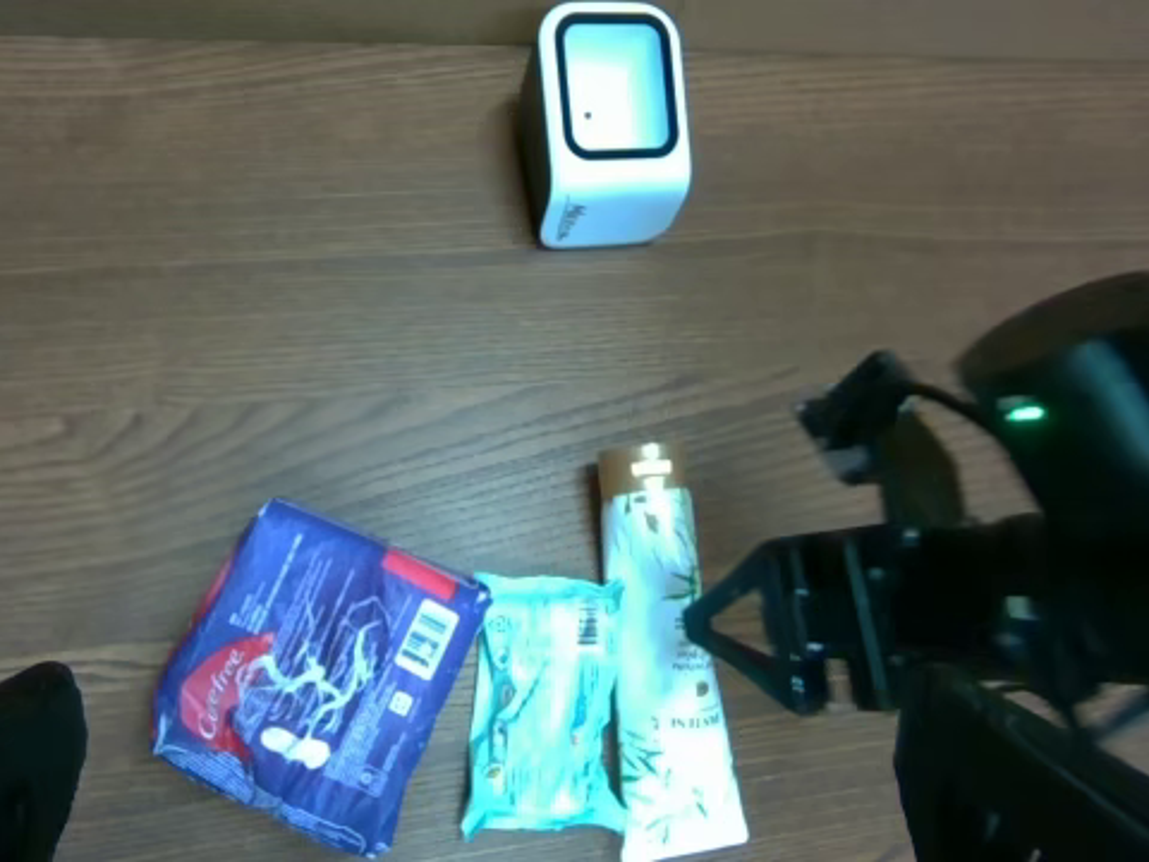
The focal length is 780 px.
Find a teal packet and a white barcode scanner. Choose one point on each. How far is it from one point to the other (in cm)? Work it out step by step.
Teal packet: pixel (539, 788), depth ≈ 37.7 cm
White barcode scanner: pixel (604, 87), depth ≈ 44.9 cm
Difference in the image plane ≈ 37.6 cm
Depth difference = 44.9 - 37.7 = 7.2 cm
Straight-line distance = √(difference in the image plane² + depth difference²) = √(37.6² + 7.2²) = 38.3 cm
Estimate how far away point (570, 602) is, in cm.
41.0
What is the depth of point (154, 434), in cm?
42.1
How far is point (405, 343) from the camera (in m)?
0.46
